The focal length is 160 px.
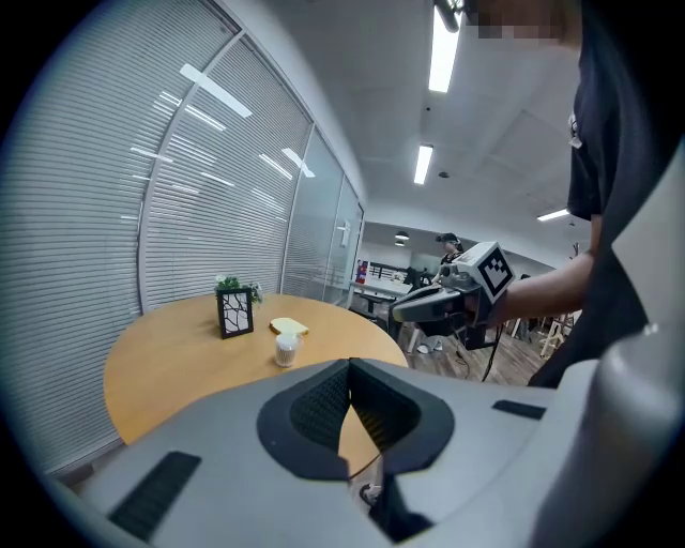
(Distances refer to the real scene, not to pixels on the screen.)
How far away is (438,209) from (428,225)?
0.534 meters

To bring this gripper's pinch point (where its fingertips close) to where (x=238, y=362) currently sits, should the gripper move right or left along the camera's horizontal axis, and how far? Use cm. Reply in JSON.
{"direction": "left", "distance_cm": 28.3}

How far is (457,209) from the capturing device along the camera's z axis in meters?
3.648

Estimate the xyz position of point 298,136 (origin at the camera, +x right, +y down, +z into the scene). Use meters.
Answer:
(-0.442, -1.296, 1.194)

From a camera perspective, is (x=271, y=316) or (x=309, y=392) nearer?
(x=309, y=392)

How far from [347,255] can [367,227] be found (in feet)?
5.757

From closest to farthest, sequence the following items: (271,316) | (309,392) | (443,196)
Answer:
1. (309,392)
2. (271,316)
3. (443,196)

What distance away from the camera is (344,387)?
0.308 feet

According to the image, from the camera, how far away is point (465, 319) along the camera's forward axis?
0.688 feet

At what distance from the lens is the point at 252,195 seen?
3.101 feet

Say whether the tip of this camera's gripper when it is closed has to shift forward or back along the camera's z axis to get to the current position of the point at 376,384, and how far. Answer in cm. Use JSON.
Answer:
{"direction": "back", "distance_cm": 3.2}

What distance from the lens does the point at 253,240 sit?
1.048m

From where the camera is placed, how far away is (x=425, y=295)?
0.858 ft

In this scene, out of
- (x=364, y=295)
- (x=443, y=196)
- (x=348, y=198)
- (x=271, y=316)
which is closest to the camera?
(x=271, y=316)

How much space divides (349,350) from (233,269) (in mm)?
903

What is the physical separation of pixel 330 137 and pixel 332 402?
2540 millimetres

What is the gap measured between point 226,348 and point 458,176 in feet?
14.336

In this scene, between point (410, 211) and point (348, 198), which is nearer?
point (348, 198)

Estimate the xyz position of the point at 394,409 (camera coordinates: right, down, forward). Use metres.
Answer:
(0.024, 0.066, 0.064)

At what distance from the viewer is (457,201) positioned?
11.811 feet

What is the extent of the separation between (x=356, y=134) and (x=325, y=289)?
2.822 metres

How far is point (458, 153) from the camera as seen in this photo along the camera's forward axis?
2.143 metres

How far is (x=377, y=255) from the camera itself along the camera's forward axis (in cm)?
480.0

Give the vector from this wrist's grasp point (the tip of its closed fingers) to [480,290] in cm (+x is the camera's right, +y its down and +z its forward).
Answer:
(18.0, -3.2, 7.7)

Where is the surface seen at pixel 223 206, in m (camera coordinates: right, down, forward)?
(-0.716, -0.407, 0.767)

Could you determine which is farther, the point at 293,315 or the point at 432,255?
the point at 432,255

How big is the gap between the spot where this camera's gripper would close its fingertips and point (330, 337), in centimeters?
50.8
